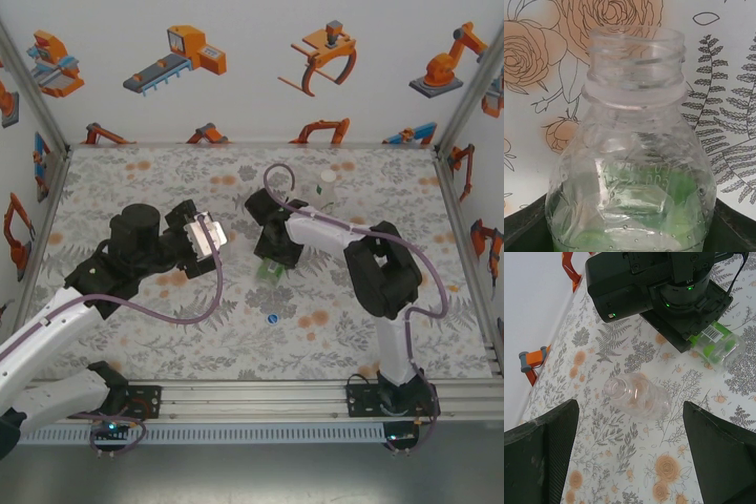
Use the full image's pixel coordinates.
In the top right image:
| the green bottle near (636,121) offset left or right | Right 0.3 centimeters |
